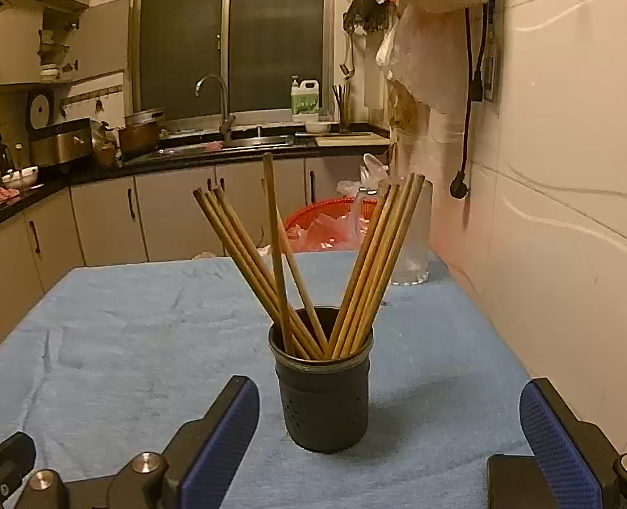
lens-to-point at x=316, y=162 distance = 156.1cm.
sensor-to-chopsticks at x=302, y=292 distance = 34.0cm.
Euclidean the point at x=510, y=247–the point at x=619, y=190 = 28.1cm.
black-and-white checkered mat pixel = Not in the image.
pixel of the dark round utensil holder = x=322, y=396
